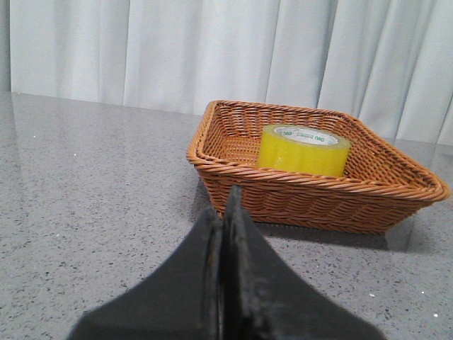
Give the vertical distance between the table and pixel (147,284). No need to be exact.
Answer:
Approximately 12 cm
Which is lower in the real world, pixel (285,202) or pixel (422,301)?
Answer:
Pixel (422,301)
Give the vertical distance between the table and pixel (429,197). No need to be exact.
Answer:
Approximately 6 cm
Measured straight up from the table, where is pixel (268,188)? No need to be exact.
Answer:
Approximately 5 cm
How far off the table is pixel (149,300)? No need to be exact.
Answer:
Approximately 12 cm
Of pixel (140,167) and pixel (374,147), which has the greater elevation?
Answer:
Pixel (374,147)
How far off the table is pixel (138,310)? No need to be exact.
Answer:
Approximately 12 cm
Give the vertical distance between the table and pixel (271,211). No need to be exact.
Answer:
Approximately 2 cm
